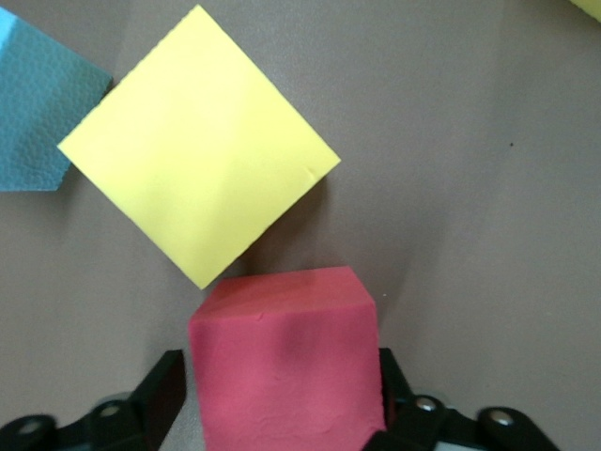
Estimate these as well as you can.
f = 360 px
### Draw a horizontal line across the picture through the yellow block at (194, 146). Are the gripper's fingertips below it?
yes

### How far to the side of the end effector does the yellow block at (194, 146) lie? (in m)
left 0.022

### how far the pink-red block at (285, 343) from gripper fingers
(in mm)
52

